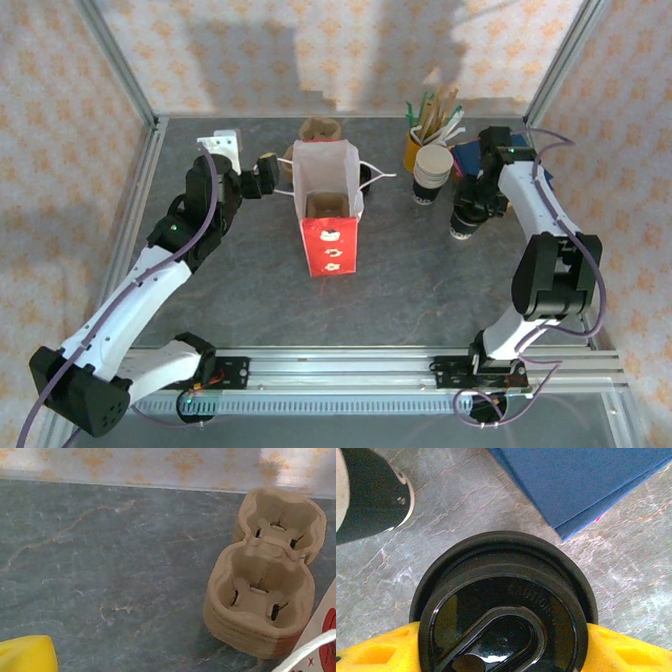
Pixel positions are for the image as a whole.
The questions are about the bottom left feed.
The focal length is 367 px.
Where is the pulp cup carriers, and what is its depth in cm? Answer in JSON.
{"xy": [266, 576], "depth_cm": 41.5}
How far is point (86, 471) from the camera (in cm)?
58.2
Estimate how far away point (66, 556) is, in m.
0.468
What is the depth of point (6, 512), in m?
0.503
